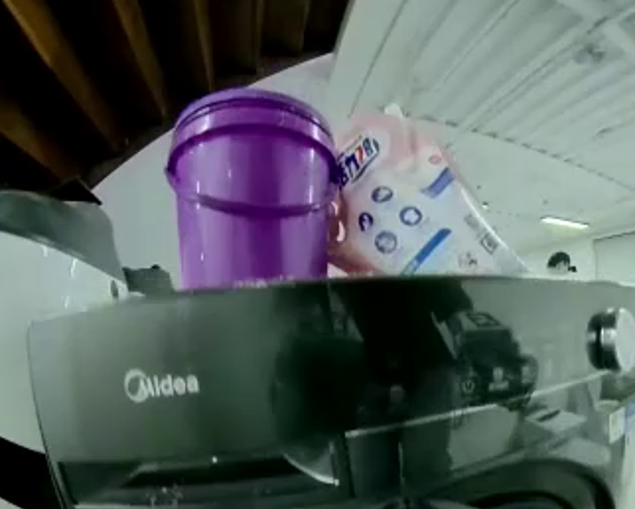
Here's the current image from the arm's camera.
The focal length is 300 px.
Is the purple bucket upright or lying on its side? Upright.
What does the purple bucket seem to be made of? It seems to be made of plastic.
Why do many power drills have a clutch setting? It limits the turning force so screws aren't driven too deep or stripped.
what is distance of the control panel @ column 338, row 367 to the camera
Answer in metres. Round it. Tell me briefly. About 0.16 m from the camera.
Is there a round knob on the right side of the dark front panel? Yes, there is.
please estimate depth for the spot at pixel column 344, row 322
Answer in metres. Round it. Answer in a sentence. It's 0.17 m away.
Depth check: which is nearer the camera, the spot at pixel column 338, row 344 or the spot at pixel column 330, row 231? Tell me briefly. the spot at pixel column 338, row 344
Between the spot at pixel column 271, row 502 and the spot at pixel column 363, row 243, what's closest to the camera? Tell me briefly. The spot at pixel column 271, row 502.
